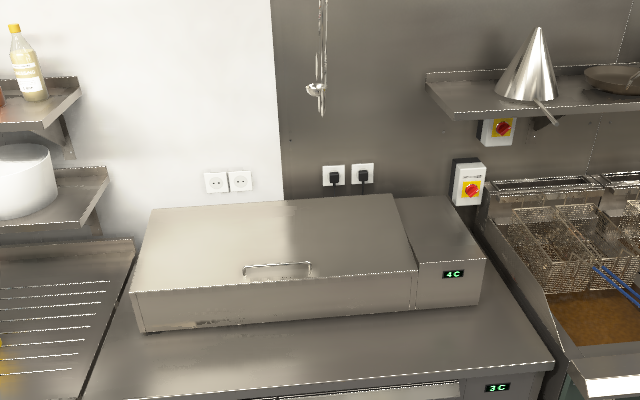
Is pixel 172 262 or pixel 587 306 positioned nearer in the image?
pixel 172 262

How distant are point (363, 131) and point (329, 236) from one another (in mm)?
424

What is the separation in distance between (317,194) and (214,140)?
43.8 centimetres

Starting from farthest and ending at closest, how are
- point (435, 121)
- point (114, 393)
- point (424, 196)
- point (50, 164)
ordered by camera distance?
point (424, 196) → point (435, 121) → point (50, 164) → point (114, 393)

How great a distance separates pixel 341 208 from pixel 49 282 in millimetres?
1086

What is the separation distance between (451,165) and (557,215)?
1.359ft

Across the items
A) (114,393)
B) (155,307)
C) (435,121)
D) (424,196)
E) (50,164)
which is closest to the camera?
(114,393)

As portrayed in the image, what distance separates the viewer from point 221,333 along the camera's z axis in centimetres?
153.0

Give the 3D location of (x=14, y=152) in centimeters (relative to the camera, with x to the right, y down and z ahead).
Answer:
(-103.5, -16.1, 166.2)

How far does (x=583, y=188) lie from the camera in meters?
1.81

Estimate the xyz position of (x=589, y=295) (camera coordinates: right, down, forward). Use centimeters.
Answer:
(94.1, 33.4, 171.4)

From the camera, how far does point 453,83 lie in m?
1.69

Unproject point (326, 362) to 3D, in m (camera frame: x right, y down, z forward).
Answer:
(0.019, 0.470, 1.420)

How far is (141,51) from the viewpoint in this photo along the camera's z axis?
158.0 centimetres

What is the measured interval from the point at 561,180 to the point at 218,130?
4.345 feet

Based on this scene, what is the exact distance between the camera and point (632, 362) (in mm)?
1349

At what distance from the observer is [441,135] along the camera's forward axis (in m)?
1.82

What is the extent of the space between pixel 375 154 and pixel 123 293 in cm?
102.8

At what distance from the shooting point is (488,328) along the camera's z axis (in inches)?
59.87

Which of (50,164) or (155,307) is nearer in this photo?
(155,307)

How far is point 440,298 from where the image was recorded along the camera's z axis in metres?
1.57

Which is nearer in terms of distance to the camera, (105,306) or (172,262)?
(172,262)

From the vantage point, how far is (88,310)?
1636 mm
